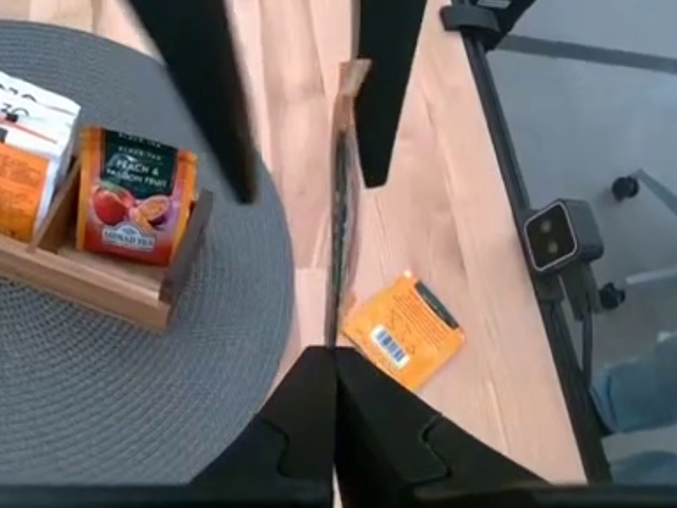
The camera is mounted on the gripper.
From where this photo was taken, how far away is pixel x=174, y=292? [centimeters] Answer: Roughly 32.2 cm
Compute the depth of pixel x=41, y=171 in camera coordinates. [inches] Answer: Roughly 12.0 in
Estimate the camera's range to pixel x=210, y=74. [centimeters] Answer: Roughly 9.8 cm
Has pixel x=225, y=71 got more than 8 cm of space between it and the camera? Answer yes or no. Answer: Yes
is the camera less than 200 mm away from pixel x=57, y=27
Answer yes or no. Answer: No
